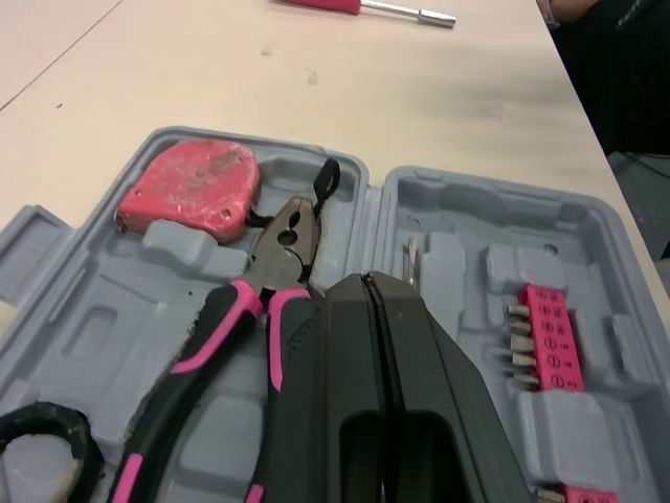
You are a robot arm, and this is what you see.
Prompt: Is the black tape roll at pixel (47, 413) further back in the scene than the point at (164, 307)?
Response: no

